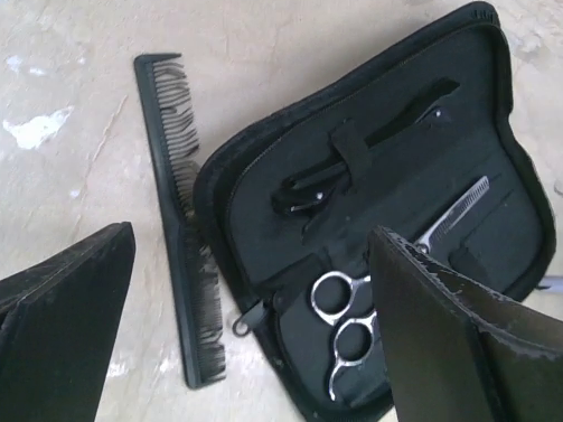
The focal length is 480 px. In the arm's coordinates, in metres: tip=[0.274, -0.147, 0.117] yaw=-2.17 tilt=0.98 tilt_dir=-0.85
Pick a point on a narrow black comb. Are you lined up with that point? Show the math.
Narrow black comb: at (160, 74)
Going straight down, the gripper lands at: (184, 222)
Gap right in the picture ~ -0.014 m
Gap up in the picture ~ 0.076 m
Picture right, in the arm's axes = (cos(yaw), sin(yaw)) = (cos(-2.17), sin(-2.17)) = (-0.564, -0.826)
Picture up, in the arm's axes = (-sin(yaw), cos(yaw)) = (0.826, -0.564)
Move = gap right * picture right + gap up * picture up = -0.014 * (-0.564, -0.826) + 0.076 * (0.826, -0.564) = (0.071, -0.031) m
New position = tip + move = (0.274, -0.147) + (0.071, -0.031) = (0.345, -0.178) m
Distance to move = sqrt(0.071**2 + (-0.031)**2) = 0.077 m
Lined up (within 0.02 m)? 0.077 >= 0.02, so no
